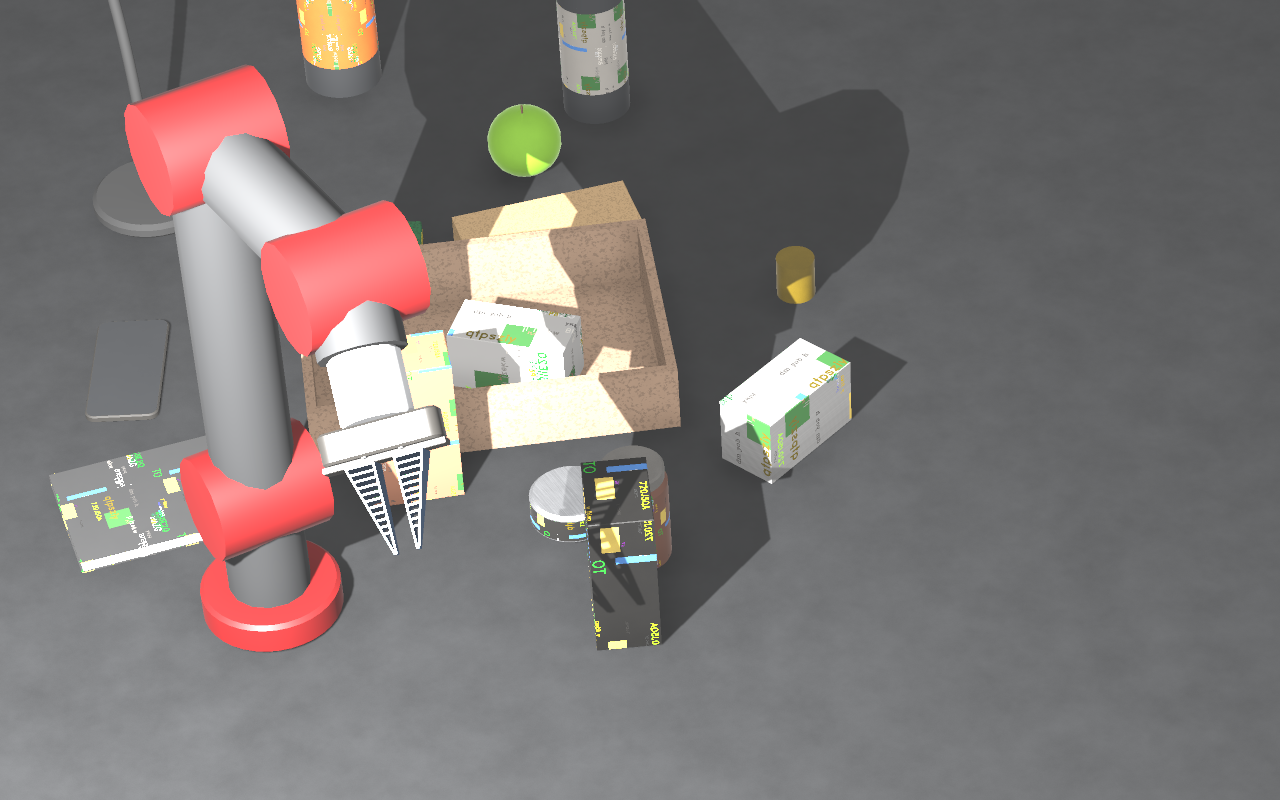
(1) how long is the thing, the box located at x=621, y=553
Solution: Approximately 0.19m.
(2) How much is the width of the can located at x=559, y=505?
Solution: It measures about 0.05m.
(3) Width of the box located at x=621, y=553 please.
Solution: Approximately 0.06m.
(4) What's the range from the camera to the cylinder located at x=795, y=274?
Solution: Its depth is about 4.27m.
